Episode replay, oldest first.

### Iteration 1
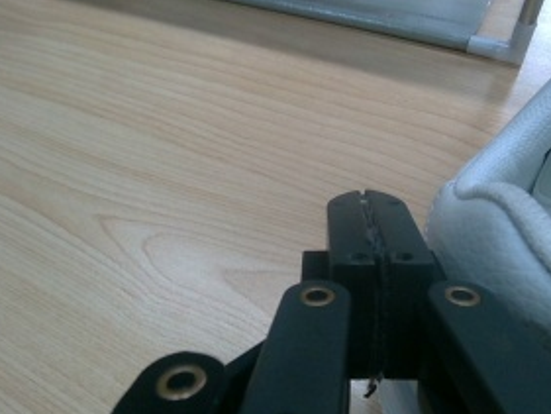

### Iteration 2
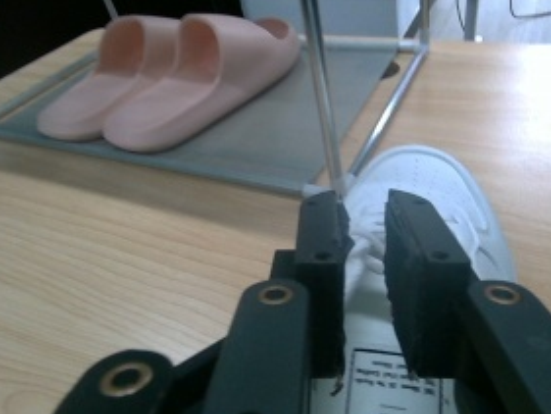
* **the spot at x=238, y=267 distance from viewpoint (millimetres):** 302
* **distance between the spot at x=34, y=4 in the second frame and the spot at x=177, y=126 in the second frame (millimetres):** 1172
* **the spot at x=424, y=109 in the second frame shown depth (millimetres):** 389
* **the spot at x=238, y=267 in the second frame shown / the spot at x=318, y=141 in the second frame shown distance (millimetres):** 144
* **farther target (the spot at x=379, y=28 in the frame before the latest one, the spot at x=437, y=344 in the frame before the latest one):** spot at x=379, y=28 in the frame before the latest one
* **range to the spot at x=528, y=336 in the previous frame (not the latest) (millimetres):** 57
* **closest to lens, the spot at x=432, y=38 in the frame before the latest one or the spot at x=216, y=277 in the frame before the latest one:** spot at x=216, y=277 in the frame before the latest one
